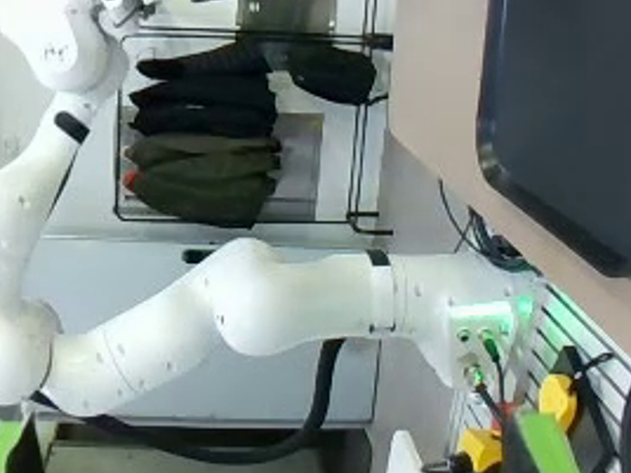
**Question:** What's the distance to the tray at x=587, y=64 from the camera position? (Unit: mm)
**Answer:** The camera is 613 millimeters from the tray at x=587, y=64.

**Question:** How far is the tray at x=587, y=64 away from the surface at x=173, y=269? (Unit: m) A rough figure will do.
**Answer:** Around 3.81 meters, point to point.

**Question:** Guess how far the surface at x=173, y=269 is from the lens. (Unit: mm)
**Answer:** Close to 4300 millimeters.

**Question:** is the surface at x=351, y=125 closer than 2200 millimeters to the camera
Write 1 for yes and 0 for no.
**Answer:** 0

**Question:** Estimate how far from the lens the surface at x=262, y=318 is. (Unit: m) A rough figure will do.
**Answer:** 0.99 meters.

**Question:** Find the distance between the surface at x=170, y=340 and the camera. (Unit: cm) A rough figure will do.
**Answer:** The camera is 105 centimeters from the surface at x=170, y=340.

